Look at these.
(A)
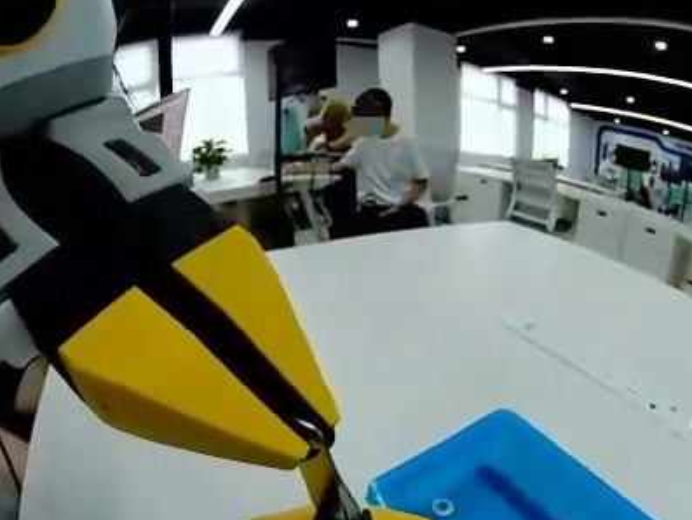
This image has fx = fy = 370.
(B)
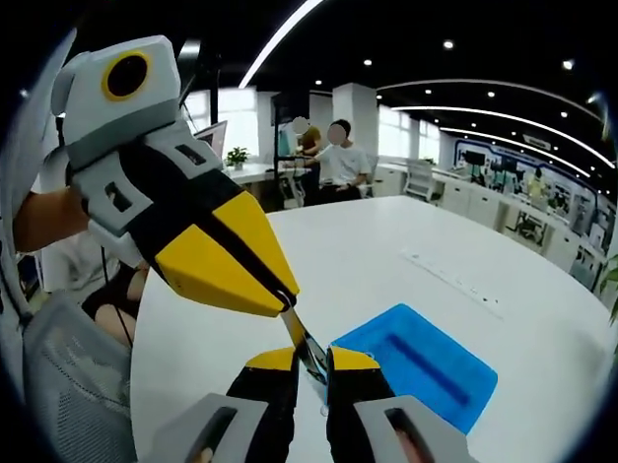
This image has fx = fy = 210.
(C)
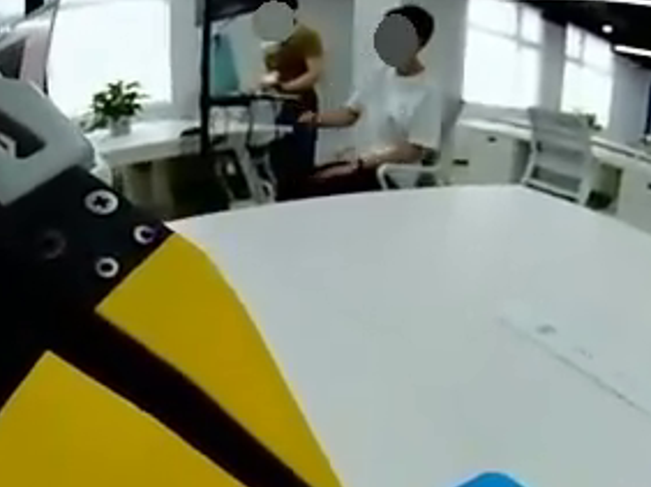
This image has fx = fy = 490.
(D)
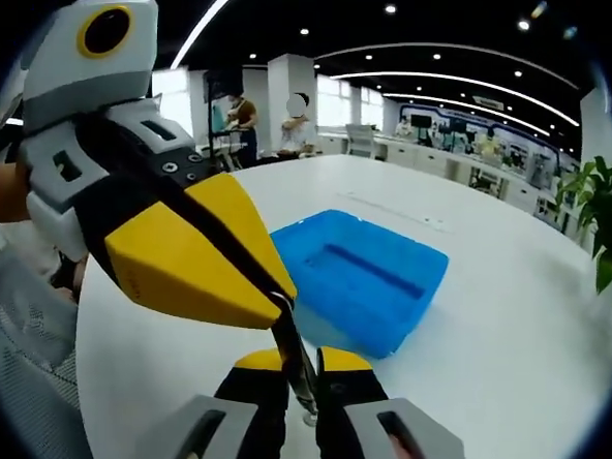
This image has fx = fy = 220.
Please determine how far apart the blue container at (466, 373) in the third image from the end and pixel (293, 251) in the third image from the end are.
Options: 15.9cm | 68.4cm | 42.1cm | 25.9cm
42.1cm
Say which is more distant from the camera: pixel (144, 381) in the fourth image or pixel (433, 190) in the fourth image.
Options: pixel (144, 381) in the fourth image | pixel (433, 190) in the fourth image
pixel (433, 190) in the fourth image
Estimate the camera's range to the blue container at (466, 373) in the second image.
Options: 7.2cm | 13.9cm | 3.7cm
13.9cm
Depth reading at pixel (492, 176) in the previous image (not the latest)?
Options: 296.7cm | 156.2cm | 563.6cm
296.7cm
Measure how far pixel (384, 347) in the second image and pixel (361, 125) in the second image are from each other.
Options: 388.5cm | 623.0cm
388.5cm
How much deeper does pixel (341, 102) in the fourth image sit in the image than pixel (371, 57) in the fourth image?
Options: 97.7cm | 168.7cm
168.7cm
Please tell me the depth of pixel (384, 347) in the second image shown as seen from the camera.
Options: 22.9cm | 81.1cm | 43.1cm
22.9cm
